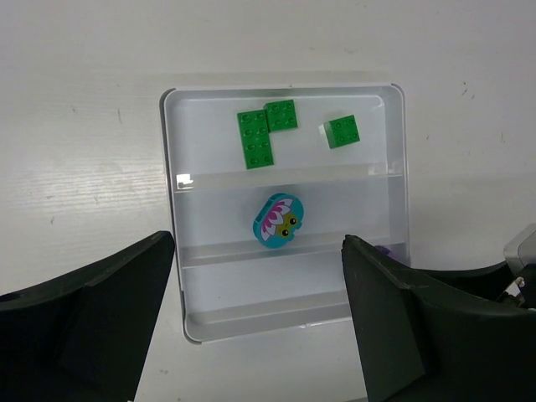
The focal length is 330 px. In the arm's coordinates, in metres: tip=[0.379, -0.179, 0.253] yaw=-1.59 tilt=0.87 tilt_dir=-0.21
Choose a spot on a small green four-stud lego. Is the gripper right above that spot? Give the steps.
Small green four-stud lego: at (341, 130)
Going straight down, the gripper lands at: (219, 212)
Error right in the picture: about 0.137 m
Error up in the picture: about 0.096 m
Picture right, in the arm's axes = (cos(yaw), sin(yaw)) = (cos(-1.59), sin(-1.59)) = (-0.019, -1.000)
Picture up, in the arm's axes = (-sin(yaw), cos(yaw)) = (1.000, -0.019)
Move = error right * picture right + error up * picture up = 0.137 * (-0.019, -1.000) + 0.096 * (1.000, -0.019) = (0.093, -0.139) m
Target = tip + move = (0.379, -0.179) + (0.093, -0.139) = (0.472, -0.318) m
Length of the move = sqrt(0.093^2 + (-0.139)^2) = 0.167 m
Lined up (within 0.02 m)? 0.167 >= 0.02, so no
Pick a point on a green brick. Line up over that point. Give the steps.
Green brick: at (255, 144)
Going straight down, the gripper lands at: (219, 212)
Error right in the picture: about 0.039 m
Error up in the picture: about 0.078 m
Picture right, in the arm's axes = (cos(yaw), sin(yaw)) = (cos(-1.59), sin(-1.59)) = (-0.019, -1.000)
Picture up, in the arm's axes = (-sin(yaw), cos(yaw)) = (1.000, -0.019)
Move = error right * picture right + error up * picture up = 0.039 * (-0.019, -1.000) + 0.078 * (1.000, -0.019) = (0.077, -0.040) m
Target = tip + move = (0.379, -0.179) + (0.077, -0.040) = (0.456, -0.219) m
Length of the move = sqrt(0.077^2 + (-0.040)^2) = 0.087 m
Lined up before the move (within 0.02 m)? 0.087 >= 0.02, so no
